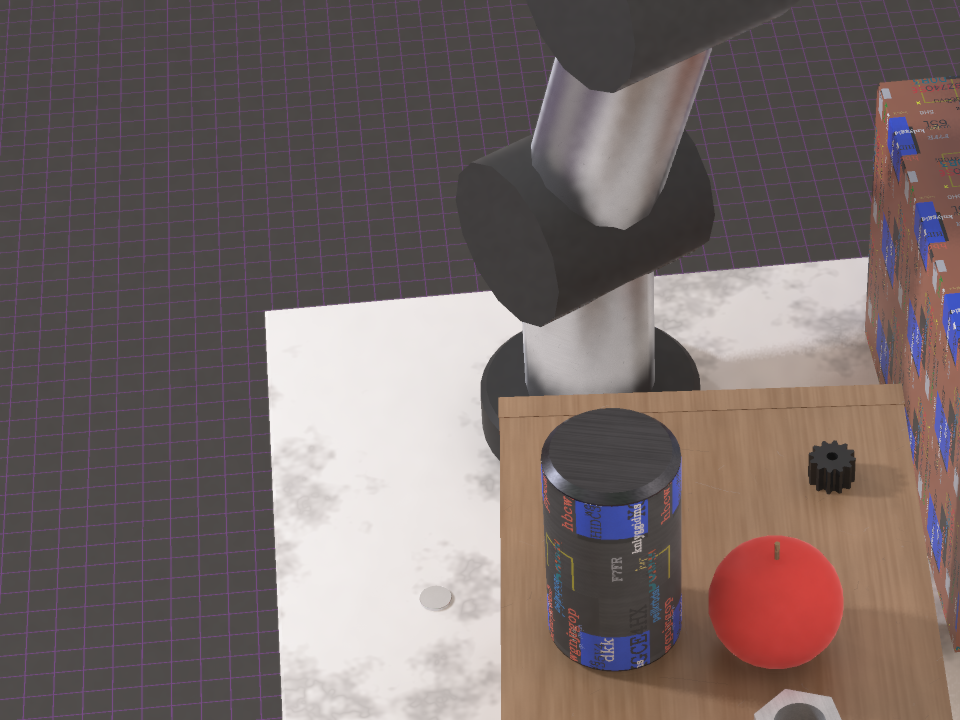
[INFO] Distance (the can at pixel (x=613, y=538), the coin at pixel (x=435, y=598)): 0.38 m
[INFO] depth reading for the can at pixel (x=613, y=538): 1.39 m
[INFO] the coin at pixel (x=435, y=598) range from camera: 1.75 m
